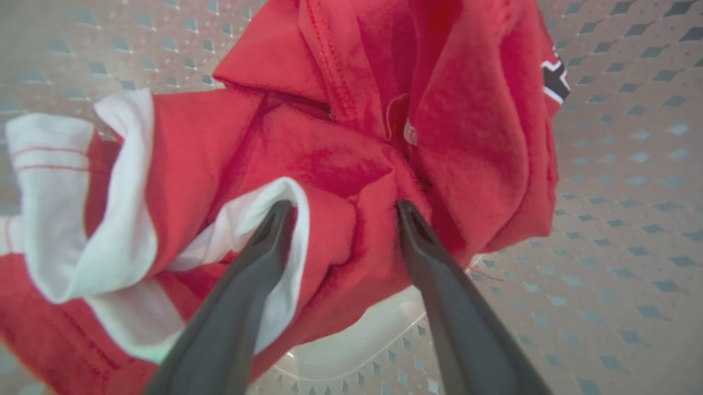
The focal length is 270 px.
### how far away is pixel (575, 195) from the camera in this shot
Depth: 14.7 cm.

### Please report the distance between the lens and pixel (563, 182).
It's 15.7 cm away.

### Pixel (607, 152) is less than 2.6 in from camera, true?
no

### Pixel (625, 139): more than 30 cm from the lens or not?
no

